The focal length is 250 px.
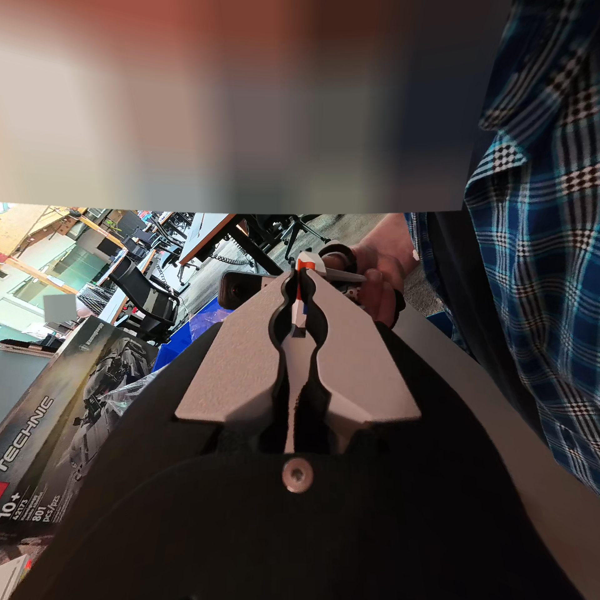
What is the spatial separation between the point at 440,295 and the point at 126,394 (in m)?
0.517

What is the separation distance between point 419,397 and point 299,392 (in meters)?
0.361

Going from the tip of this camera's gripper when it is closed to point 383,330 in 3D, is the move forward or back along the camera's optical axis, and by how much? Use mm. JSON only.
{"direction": "back", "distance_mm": 61}

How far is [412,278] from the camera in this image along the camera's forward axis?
4.478ft

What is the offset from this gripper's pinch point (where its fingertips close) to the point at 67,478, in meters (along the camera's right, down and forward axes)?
(-0.388, 0.314, 0.269)

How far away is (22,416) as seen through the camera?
0.417 m

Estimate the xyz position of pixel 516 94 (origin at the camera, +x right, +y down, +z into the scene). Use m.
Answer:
(0.067, -0.063, 0.078)

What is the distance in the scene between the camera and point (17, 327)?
4694 millimetres

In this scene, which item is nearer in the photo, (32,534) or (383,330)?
(383,330)

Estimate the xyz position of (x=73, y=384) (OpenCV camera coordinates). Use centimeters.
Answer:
(-44.6, 16.7, 49.6)

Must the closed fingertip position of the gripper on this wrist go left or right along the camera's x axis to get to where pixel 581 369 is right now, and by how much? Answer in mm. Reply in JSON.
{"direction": "right", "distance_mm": 116}

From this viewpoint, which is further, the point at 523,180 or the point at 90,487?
the point at 523,180

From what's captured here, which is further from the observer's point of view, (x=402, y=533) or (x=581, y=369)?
(x=581, y=369)

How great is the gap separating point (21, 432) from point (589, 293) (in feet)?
2.209

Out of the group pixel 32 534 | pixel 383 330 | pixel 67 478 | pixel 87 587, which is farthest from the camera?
pixel 67 478

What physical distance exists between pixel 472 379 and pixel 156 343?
2.631 metres

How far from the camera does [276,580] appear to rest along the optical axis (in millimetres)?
38

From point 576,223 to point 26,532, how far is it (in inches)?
26.08

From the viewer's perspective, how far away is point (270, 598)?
0.119ft

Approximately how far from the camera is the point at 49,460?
0.415 metres

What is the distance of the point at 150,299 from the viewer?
232.4 cm

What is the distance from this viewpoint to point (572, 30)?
0.221ft

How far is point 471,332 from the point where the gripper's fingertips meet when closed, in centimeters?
17.4

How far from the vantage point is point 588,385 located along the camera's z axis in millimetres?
105

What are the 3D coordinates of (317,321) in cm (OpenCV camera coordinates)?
(0.7, 0.8, 10.0)

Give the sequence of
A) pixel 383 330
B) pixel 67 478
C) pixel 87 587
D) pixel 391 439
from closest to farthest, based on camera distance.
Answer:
pixel 87 587
pixel 391 439
pixel 383 330
pixel 67 478

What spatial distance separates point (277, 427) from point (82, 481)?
0.367 meters
